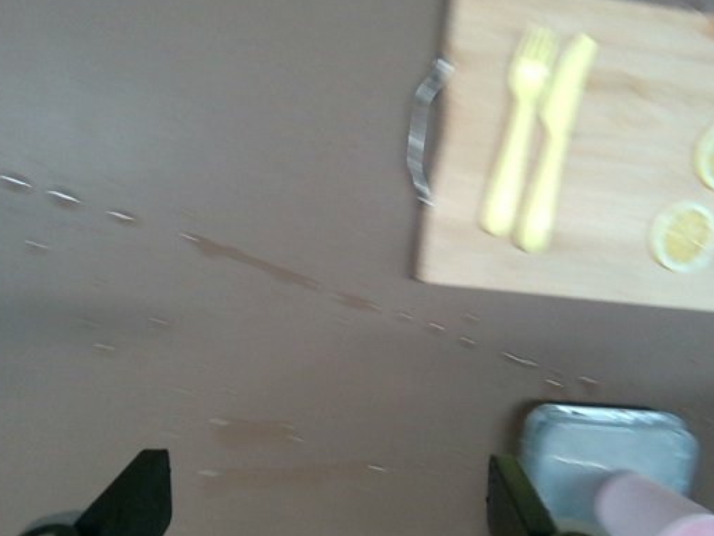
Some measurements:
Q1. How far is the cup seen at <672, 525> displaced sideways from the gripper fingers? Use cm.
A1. right 22.9 cm

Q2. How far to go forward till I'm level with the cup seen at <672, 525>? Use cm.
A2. about 20.5 cm

